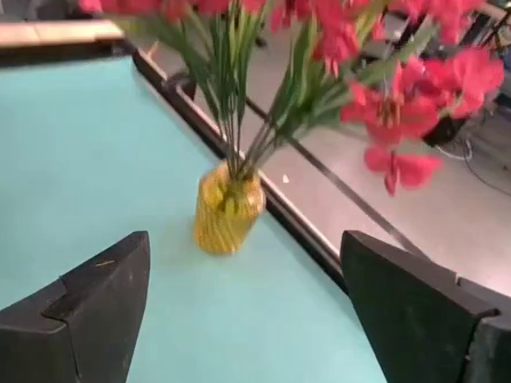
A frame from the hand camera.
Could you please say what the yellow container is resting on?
On a pale blue-green surface
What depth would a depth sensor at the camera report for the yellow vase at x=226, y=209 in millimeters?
376 mm
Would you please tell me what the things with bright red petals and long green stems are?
They are red flowers, possibly artificial ones.
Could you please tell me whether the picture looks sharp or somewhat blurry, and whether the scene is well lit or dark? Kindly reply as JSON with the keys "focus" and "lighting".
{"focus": "somewhat blurry", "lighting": "well lit"}
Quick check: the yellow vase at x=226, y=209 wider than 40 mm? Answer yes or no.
yes
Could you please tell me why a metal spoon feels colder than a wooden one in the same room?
Metal conducts heat away from your hand faster than wood does, so it feels colder.
